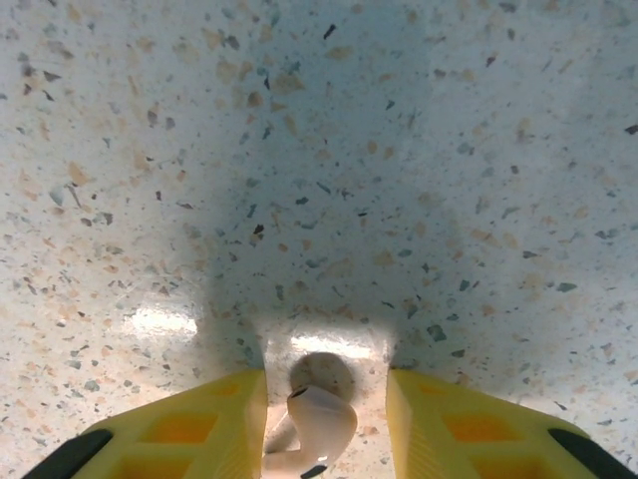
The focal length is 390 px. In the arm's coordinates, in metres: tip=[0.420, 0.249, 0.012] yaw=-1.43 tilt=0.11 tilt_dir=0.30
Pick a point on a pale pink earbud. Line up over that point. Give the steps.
Pale pink earbud: at (324, 419)
Going straight down, the gripper lands at: (326, 388)
Error right in the picture ~ 0.000 m
Error up in the picture ~ -0.002 m
Picture right, in the arm's axes = (cos(yaw), sin(yaw)) = (cos(-1.43), sin(-1.43)) = (0.140, -0.990)
Picture up, in the arm's axes = (-sin(yaw), cos(yaw)) = (0.990, 0.140)
Move = error right * picture right + error up * picture up = 0.000 * (0.140, -0.990) + (-0.002) * (0.990, 0.140) = (-0.002, 0.000) m
New position = tip + move = (0.420, 0.249) + (-0.002, 0.000) = (0.418, 0.249) m
Length of the move = sqrt((-0.002)**2 + 0.000**2) = 0.002 m
Lined up before the move (within 0.02 m)? 0.002 < 0.02, so yes
